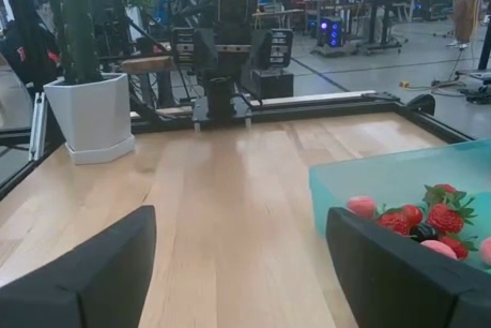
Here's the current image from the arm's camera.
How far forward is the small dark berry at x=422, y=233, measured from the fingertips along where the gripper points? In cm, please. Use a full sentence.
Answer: Along the gripper's pointing direction, the small dark berry at x=422, y=233 lies ahead of the fingertips by 16.6 centimetres.
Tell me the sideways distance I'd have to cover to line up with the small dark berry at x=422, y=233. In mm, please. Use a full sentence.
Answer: Measured sideways from the fingers, the position of the small dark berry at x=422, y=233 is 171 millimetres to the right.
